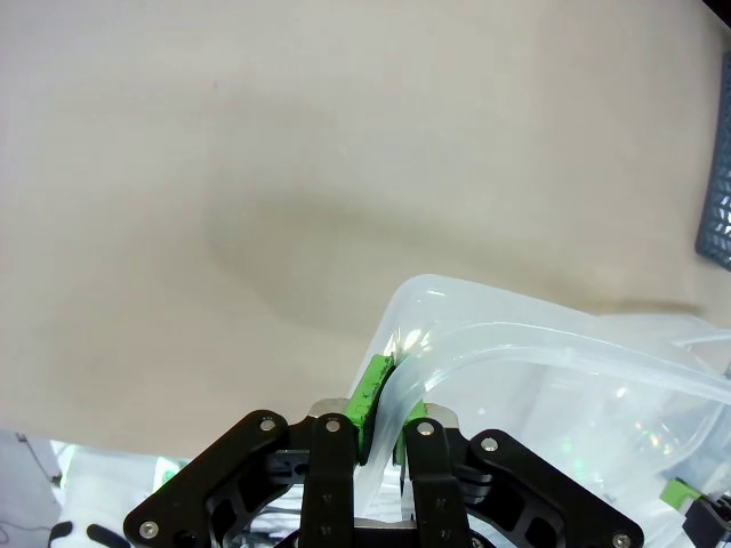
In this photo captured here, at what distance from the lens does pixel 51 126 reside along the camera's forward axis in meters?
0.232

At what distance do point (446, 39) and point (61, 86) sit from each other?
0.294 meters

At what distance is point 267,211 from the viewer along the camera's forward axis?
296mm

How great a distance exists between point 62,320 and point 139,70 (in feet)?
0.702

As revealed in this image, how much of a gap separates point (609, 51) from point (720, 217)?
252mm

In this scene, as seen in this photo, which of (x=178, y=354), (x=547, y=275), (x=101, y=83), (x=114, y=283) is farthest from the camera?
(x=547, y=275)

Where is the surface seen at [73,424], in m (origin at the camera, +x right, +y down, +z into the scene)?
(-0.290, 0.143, 0.322)

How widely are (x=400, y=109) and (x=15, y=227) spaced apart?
0.325 meters

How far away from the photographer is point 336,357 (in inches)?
13.87

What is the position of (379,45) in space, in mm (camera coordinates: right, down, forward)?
(10, -170, 267)

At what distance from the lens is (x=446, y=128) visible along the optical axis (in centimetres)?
30.0

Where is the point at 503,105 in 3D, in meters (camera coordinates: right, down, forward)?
(0.111, -0.141, 0.302)

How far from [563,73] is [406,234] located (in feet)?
0.664

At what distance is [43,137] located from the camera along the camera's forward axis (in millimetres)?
233

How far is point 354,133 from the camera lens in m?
0.288

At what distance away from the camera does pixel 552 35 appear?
0.939 ft

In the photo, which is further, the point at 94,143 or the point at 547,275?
the point at 547,275

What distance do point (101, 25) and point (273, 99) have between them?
0.150m

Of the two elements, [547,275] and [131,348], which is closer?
[131,348]

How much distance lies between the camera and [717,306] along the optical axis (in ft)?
1.558

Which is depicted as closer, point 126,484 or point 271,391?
point 271,391

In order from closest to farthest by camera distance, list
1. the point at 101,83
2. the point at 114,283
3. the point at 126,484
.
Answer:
the point at 101,83 → the point at 114,283 → the point at 126,484

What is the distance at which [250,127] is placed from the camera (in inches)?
10.66
